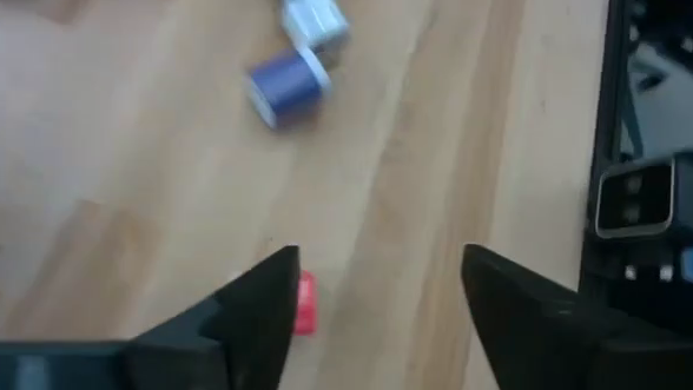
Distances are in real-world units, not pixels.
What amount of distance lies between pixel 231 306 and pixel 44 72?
7.76 inches

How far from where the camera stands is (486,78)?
255 millimetres

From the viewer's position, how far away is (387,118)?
230 millimetres

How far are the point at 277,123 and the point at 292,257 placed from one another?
0.378 ft

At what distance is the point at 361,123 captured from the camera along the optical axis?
22.6cm

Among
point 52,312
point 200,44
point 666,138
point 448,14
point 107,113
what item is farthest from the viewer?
point 666,138

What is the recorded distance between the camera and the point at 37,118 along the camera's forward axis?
18.5 centimetres

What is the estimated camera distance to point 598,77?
0.280 metres

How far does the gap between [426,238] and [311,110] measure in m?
0.098

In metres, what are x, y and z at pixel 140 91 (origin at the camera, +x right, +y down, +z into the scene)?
(-0.108, -0.054, 0.199)

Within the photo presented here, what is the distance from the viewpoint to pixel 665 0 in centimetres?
32.3

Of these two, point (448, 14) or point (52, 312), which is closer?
point (52, 312)

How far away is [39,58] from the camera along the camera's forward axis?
7.52 inches

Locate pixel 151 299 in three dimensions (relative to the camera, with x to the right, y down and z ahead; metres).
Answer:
(-0.091, 0.049, 0.178)

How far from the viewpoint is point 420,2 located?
258mm

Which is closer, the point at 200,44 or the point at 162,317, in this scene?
the point at 162,317

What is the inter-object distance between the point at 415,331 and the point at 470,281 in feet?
0.383

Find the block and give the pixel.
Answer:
[304,304]
